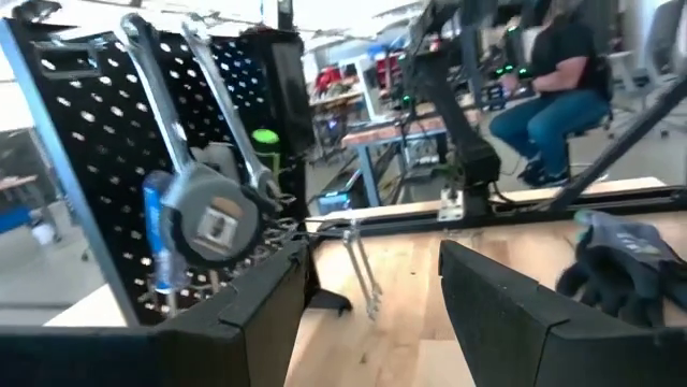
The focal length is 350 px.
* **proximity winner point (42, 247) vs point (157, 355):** Point (157, 355).
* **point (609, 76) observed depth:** 2004 mm.
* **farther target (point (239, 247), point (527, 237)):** Point (527, 237).
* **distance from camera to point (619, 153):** 600 mm.
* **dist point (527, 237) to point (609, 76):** 1972 mm.
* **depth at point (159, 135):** 311 mm.
